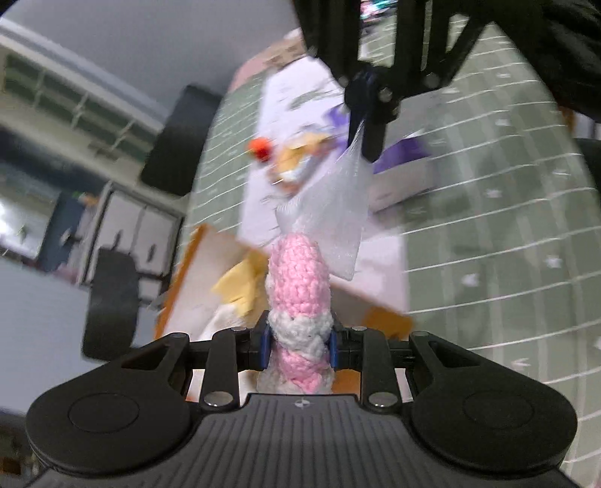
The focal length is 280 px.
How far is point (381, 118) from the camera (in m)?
0.112
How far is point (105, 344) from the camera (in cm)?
70.5
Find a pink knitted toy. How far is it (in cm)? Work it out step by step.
Pixel: (297, 282)
Edges: (269, 312), (331, 315)
Apparent size = sqrt((331 - 269)^2 + (315 - 312)^2) = 62 px
Physical size: about 2.6 cm
Depth = focal length * physical size / apparent size = 280 * 2.6 / 62 = 11.7 cm
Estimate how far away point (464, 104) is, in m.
0.278
